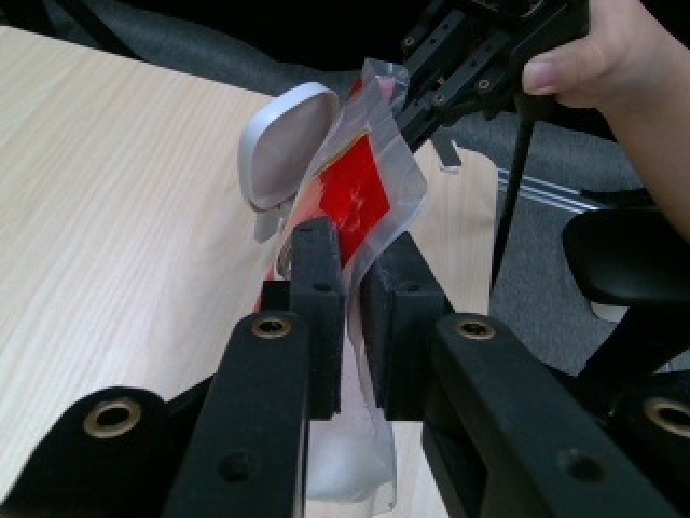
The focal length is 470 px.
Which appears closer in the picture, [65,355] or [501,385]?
[501,385]

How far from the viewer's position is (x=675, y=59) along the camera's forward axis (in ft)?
0.945

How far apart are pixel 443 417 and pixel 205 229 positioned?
1.209 feet

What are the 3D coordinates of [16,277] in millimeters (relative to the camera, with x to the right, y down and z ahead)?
(-269, 15, 364)

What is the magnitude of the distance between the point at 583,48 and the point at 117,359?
36.0cm

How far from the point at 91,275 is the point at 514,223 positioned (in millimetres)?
1133

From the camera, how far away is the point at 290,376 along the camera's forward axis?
2.55 inches

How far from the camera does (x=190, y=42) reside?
1490 mm

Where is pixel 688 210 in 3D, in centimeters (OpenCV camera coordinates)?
(25.8, -3.7, 36.6)

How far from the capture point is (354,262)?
10.2 centimetres

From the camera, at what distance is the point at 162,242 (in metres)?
0.403

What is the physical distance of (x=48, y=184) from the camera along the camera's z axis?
0.413m

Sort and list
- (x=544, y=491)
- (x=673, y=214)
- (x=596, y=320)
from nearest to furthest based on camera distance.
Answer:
(x=544, y=491), (x=673, y=214), (x=596, y=320)

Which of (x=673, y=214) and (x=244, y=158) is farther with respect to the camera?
(x=673, y=214)

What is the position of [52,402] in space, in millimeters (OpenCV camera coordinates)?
(-211, 103, 323)

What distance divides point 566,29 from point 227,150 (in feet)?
1.067

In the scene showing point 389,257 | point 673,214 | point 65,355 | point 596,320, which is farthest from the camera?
point 596,320

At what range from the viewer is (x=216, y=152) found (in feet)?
1.523

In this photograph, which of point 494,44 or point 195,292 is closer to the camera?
point 494,44

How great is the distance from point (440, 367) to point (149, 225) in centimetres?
38.6

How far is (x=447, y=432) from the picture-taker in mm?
80

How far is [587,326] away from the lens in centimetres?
116.1

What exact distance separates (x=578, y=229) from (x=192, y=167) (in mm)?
355
